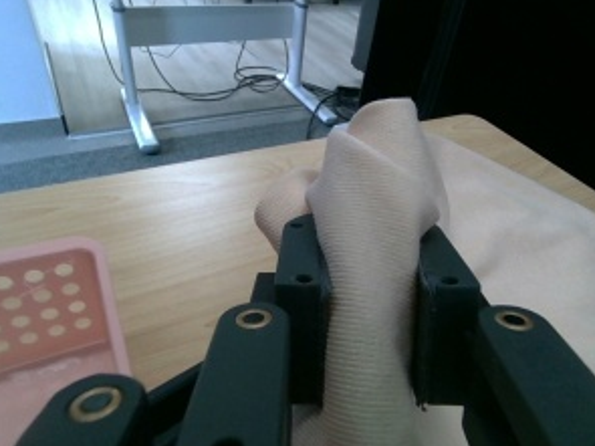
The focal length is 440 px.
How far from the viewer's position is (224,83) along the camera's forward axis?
2052 mm

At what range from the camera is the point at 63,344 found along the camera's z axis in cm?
28.2

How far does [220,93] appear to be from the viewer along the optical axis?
197.7 cm

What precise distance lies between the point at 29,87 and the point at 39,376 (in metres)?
1.498

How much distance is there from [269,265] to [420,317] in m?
0.288

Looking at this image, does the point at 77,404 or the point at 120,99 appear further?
the point at 120,99

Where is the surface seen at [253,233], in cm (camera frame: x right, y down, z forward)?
(-3.9, 0.9, 39.3)

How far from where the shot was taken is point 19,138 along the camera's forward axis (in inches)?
59.47

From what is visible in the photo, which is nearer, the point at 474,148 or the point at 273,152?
the point at 273,152

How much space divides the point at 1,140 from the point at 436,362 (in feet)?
5.760

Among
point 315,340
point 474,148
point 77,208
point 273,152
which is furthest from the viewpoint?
point 474,148

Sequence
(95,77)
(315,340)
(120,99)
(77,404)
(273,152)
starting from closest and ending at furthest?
(77,404), (315,340), (273,152), (120,99), (95,77)

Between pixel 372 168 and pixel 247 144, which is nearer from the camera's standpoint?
pixel 372 168

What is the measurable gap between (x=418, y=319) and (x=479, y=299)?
0.48 inches

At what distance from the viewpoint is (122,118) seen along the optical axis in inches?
67.35

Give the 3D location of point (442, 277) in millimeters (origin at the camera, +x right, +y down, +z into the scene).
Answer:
(27, 10, 79)

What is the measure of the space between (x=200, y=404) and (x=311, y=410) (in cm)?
3.4

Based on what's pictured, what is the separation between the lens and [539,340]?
65mm

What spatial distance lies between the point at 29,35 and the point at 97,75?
0.602 m

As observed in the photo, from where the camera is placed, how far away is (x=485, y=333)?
67 millimetres

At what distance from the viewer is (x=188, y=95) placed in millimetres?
1926

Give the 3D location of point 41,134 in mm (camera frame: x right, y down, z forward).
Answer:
(-878, -305, 1536)

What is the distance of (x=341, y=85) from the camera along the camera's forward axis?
6.952 ft
